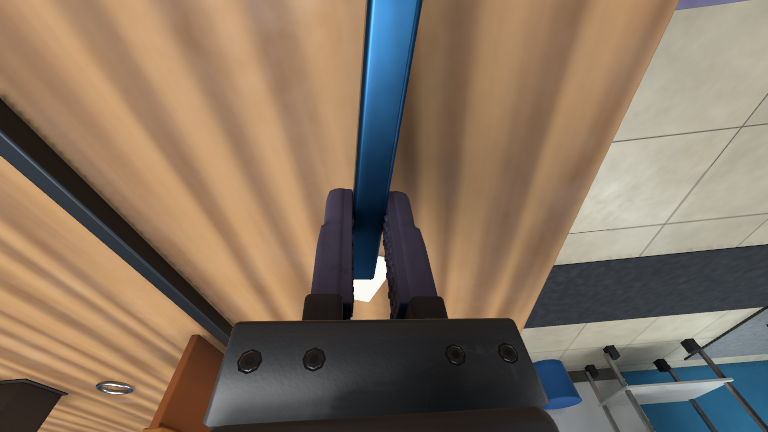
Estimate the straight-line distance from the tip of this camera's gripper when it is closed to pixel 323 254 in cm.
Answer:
4.2

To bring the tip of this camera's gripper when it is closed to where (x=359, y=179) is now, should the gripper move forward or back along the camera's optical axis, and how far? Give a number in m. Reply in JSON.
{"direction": "back", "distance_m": 0.024}

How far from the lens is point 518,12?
12.7 cm

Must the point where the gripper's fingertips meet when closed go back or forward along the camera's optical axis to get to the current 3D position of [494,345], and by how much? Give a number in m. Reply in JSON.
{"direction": "back", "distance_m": 0.062}

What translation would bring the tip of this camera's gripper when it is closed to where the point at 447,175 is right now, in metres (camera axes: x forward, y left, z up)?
(0.056, -0.049, 0.021)

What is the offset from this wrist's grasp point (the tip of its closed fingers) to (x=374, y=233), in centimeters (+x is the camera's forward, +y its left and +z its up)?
(-0.4, -0.3, -1.3)

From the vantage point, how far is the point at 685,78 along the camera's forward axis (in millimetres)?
916

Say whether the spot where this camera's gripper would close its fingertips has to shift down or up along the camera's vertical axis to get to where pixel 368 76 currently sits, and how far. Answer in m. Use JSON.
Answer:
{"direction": "up", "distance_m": 0.034}

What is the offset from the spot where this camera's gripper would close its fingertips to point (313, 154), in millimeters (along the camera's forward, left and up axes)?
(42, 35, 31)

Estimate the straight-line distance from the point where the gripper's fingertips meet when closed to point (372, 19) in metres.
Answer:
0.073

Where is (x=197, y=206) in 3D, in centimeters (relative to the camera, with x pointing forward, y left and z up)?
(19.5, 12.8, 0.7)

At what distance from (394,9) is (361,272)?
110mm

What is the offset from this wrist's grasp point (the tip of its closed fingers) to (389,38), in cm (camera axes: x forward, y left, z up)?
(-5.4, -0.9, 4.1)

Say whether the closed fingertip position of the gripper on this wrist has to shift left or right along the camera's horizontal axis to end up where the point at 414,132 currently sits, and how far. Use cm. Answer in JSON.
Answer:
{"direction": "right", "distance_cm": 2.5}

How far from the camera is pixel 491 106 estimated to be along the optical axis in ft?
0.512

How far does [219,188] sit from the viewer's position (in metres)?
0.186

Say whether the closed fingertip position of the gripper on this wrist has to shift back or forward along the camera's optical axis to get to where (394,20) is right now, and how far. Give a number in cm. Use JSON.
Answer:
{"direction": "back", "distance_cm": 5.7}

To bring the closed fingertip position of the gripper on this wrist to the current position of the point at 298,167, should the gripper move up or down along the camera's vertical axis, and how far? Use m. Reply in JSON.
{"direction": "up", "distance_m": 0.025}
